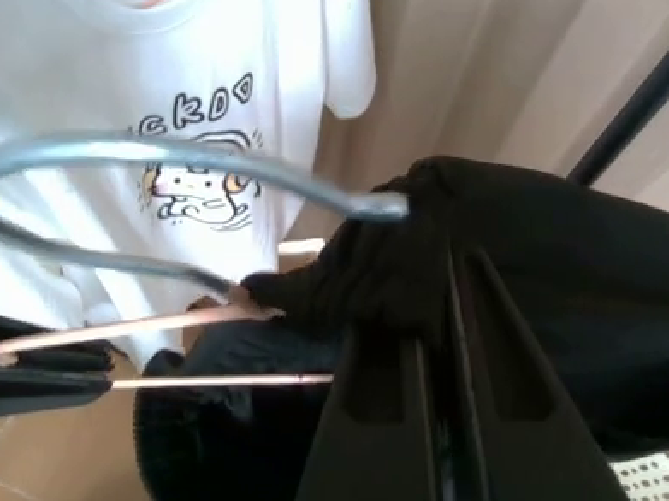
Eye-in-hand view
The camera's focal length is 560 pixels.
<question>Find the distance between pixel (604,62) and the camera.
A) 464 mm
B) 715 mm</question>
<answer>B</answer>
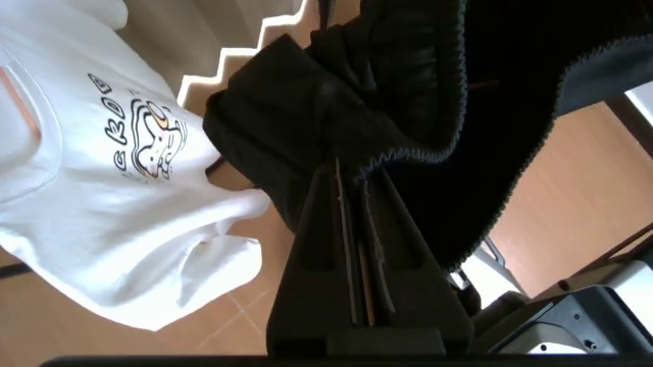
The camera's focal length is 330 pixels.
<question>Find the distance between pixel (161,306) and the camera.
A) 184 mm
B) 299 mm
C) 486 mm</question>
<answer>B</answer>
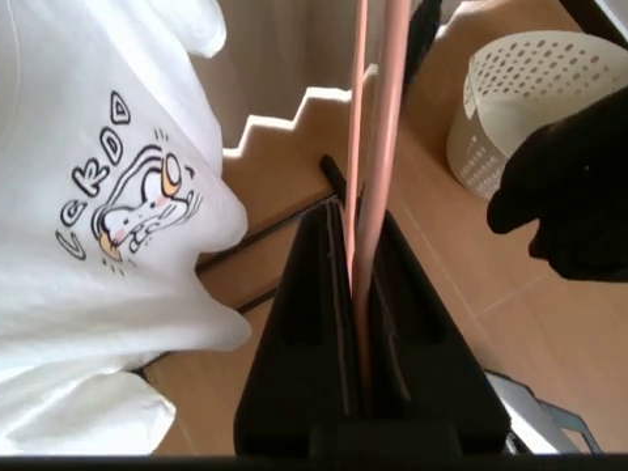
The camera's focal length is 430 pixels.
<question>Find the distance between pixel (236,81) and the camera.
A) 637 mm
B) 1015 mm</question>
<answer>B</answer>
